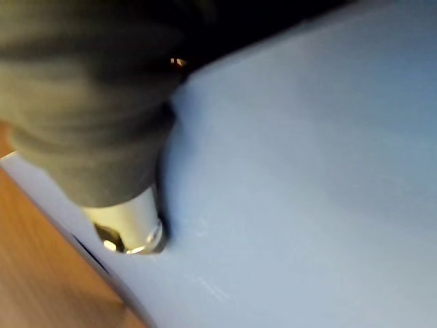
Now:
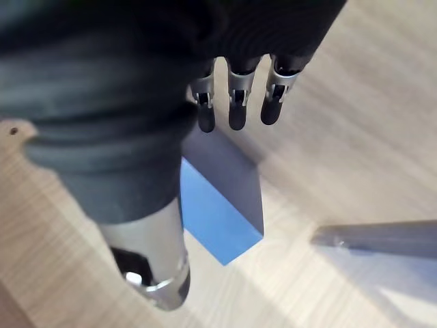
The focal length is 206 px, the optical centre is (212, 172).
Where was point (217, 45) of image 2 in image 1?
on the gripper
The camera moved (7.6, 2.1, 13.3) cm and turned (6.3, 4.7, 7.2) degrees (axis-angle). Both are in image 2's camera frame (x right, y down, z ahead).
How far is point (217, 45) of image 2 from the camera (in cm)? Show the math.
In image 1: it moves with the camera, so can't triangulate
Depth by eye ≈ 6.1 cm
